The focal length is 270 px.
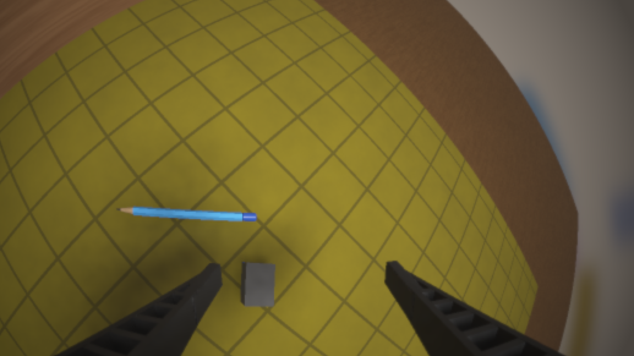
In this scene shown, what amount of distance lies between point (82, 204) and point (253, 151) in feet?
0.610

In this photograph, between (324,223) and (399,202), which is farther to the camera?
(399,202)

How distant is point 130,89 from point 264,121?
0.159 meters

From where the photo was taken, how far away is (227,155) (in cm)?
25.8

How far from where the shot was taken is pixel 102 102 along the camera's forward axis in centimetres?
21.3

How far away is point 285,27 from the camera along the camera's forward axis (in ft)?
1.130

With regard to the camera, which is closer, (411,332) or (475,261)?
(411,332)

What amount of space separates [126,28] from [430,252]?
501 millimetres

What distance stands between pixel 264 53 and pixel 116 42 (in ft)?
0.643

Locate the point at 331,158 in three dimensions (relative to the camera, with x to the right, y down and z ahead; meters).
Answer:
(0.016, -0.023, 0.308)

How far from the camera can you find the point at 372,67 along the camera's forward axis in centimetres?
39.1

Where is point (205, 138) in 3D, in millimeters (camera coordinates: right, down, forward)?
(-113, -40, 253)

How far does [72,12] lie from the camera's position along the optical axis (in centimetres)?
25.1

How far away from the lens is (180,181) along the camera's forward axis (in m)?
0.232

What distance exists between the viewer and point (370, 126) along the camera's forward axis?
1.144 feet

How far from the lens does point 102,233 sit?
18.6cm

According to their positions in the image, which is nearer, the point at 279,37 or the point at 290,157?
the point at 290,157
